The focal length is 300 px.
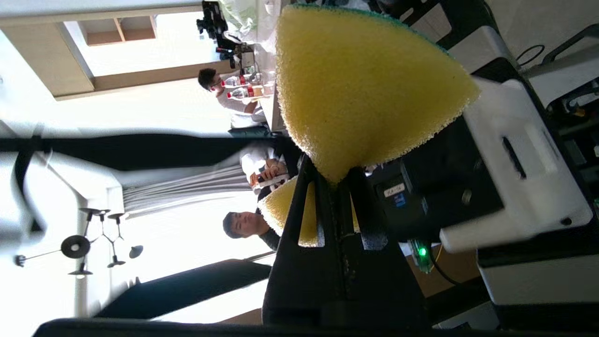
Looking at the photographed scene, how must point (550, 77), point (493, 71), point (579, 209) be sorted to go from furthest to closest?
1. point (550, 77)
2. point (493, 71)
3. point (579, 209)

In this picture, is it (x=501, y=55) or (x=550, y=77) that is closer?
(x=501, y=55)

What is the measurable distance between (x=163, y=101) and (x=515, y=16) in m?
3.49

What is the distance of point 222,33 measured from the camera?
88.14 inches

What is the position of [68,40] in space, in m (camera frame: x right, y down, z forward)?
(-2.228, -1.244, 2.843)

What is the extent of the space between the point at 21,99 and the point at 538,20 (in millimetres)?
3953

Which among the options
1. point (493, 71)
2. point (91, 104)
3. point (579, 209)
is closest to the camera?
point (579, 209)

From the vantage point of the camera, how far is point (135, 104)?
3494 mm

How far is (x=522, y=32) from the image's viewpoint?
1.15m

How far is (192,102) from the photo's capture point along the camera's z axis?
3724mm

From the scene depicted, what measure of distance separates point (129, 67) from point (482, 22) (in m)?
4.17

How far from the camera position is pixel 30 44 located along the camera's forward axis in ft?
9.04

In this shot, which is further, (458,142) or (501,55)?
(501,55)

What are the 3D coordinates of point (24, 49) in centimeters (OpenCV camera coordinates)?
(-257.3, -112.0, 277.1)

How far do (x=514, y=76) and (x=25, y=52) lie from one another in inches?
152.31

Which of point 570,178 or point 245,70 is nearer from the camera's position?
point 570,178

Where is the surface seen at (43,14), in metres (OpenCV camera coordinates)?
(-2.265, -1.365, 2.616)

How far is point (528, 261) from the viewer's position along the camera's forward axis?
1.270 ft

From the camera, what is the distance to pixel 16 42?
270.7cm

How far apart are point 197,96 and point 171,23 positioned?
1.01m

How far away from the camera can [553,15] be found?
1054 mm

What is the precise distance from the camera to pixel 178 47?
3954 mm

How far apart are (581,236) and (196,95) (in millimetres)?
3874
